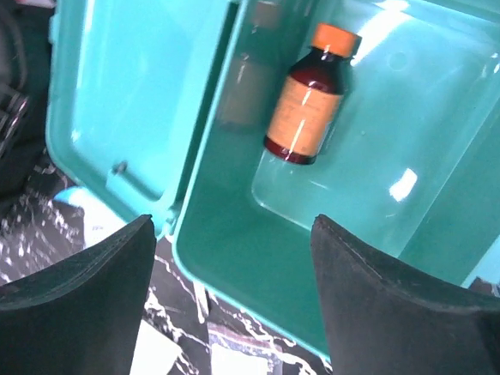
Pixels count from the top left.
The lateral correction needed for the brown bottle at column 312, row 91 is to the right.
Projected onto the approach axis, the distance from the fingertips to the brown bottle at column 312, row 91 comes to 12.7 cm.
